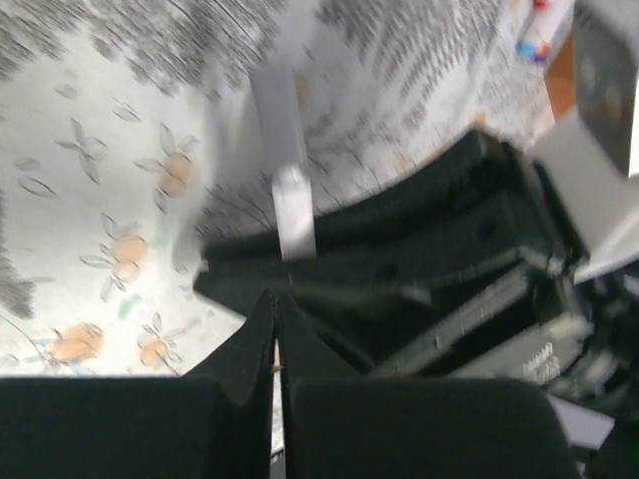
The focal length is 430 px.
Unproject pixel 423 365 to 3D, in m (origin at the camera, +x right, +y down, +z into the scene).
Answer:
(0.037, 0.045, 0.155)

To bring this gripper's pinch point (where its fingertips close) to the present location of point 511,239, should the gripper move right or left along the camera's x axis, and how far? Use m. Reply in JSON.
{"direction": "right", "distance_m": 0.066}

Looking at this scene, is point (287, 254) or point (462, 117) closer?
point (287, 254)

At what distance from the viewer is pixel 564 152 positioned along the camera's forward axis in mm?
148

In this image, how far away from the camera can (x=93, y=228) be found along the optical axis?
0.14 metres

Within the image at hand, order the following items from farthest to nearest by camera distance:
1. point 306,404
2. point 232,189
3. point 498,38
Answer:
1. point 498,38
2. point 232,189
3. point 306,404

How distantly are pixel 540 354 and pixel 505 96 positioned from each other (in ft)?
0.79

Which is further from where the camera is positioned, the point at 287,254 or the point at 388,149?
the point at 388,149

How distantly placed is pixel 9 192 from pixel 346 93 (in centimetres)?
14.5

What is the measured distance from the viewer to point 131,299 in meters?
0.17

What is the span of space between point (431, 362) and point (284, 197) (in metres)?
0.08

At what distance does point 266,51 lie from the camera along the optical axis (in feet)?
0.53

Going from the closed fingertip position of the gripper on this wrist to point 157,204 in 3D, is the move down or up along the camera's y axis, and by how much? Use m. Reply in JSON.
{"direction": "up", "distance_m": 0.034}

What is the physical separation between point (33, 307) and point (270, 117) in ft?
0.34

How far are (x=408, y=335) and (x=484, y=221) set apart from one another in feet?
0.16

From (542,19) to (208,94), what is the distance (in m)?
0.25

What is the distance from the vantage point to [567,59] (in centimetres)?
35.1

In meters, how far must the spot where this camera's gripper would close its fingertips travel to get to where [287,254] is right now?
0.02

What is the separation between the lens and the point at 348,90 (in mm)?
203

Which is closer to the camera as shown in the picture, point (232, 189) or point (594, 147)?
point (594, 147)

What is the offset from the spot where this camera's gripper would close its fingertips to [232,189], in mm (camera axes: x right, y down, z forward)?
(-23, -42, 32)

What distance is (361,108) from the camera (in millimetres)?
217

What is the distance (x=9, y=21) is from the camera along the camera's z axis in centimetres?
10.2

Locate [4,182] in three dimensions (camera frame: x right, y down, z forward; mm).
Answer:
(-92, -17, 117)

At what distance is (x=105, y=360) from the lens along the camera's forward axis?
0.572ft

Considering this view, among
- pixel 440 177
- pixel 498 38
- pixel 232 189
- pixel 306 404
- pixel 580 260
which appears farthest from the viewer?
pixel 498 38

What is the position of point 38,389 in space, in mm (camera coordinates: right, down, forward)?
(-22, 12, 32)
